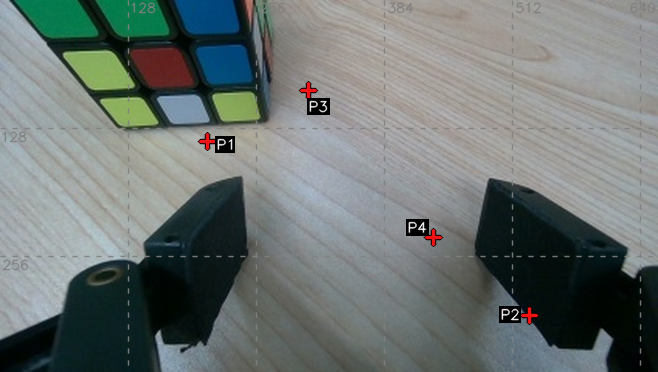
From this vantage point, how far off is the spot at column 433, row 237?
In camera coordinates, the spot at column 433, row 237 has a depth of 10.5 centimetres.
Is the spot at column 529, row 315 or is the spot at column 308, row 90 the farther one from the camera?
Given the spot at column 529, row 315 and the spot at column 308, row 90, the farther one from the lens is the spot at column 308, row 90.
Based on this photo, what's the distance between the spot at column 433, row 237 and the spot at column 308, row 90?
The Euclidean distance from the spot at column 433, row 237 to the spot at column 308, row 90 measures 7.4 centimetres.
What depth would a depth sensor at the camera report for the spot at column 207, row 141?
Measured from the camera, the spot at column 207, row 141 is 12.3 centimetres away.
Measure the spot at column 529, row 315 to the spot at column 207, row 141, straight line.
The distance of the spot at column 529, row 315 from the spot at column 207, row 141 is about 11.0 centimetres.
